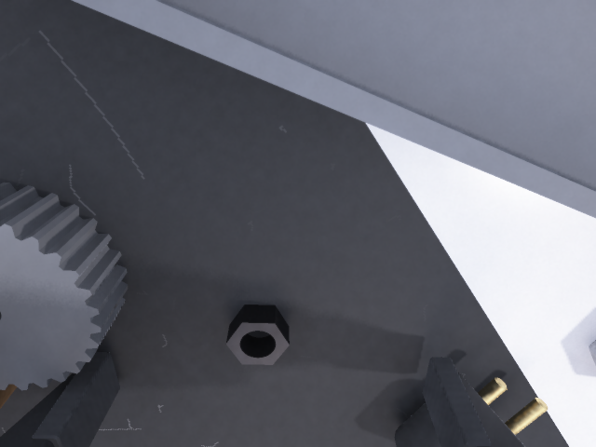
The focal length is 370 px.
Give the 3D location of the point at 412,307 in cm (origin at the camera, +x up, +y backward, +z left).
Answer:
(-2.6, -11.6, -3.6)

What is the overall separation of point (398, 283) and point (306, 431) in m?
0.072

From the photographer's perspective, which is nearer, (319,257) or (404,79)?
(404,79)

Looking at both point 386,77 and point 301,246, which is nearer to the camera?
point 386,77

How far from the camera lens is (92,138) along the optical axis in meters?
0.089

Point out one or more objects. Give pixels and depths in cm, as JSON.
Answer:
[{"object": "nut", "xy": [258, 345], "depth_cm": 11.5}, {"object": "gear", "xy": [52, 288], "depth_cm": 8.5}]

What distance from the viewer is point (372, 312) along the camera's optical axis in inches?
4.55

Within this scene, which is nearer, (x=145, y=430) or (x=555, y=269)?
(x=555, y=269)

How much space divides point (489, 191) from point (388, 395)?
0.262 feet

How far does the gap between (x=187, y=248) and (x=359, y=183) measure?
5.0 centimetres

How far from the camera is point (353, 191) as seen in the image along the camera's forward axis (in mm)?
98

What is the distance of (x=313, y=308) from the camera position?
0.374ft

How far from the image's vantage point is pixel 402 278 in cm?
11.1

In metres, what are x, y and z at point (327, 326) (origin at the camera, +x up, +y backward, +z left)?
(-0.033, -0.117, -0.009)

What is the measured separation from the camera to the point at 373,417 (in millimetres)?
137

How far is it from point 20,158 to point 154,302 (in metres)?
0.051

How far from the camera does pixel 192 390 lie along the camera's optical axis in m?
0.127

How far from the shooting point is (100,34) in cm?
7.9
